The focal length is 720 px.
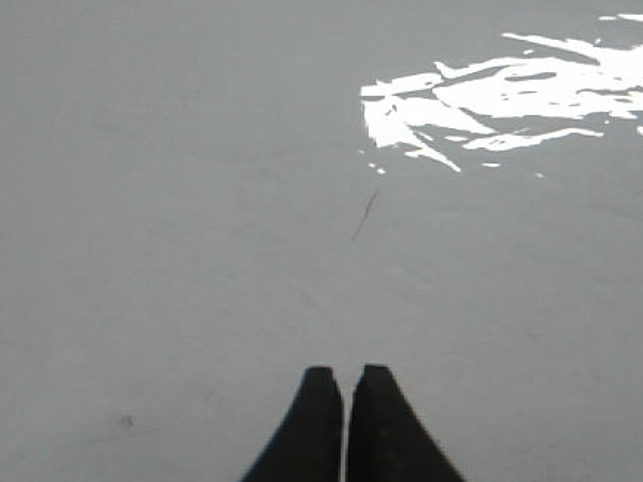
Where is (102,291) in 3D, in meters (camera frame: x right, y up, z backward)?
(-0.063, -0.014, -0.212)

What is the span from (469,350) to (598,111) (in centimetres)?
8.5

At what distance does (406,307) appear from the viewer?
205 mm

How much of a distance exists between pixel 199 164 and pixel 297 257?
43mm

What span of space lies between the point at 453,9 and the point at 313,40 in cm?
4.7

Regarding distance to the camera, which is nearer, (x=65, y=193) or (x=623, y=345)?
(x=623, y=345)

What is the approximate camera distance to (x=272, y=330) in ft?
0.674

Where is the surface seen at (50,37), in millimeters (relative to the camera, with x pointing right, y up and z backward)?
(-89, 67, -241)

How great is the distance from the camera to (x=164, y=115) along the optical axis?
230 millimetres

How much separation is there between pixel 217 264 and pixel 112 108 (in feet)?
0.208

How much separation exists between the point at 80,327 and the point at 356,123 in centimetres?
10.1

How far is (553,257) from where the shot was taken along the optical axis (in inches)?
8.16

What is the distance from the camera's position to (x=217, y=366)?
0.203 m

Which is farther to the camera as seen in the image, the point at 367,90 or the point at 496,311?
the point at 367,90

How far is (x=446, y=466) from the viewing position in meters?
0.086

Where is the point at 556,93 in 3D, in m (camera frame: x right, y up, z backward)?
(0.073, 0.046, -0.224)

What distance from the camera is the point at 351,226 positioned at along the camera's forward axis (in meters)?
0.214

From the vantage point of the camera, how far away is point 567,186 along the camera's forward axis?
21.4 cm

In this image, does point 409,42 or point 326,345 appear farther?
point 409,42

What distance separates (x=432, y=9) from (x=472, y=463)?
5.56 inches

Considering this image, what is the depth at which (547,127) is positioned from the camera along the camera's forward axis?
0.220 metres
